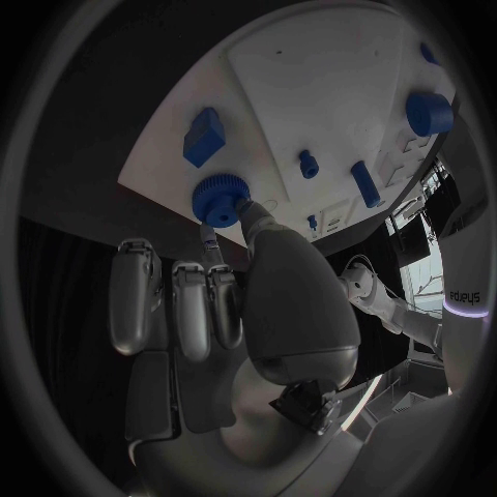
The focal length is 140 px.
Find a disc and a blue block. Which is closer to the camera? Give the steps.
Disc: pixel (218, 200), depth ≈ 11.9 cm
Blue block: pixel (202, 136), depth ≈ 5.7 cm
Compare the depths: 5.7 < 11.9
Closer: blue block
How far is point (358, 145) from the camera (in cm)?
8.4
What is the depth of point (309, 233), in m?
0.292
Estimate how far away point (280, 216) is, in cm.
20.2
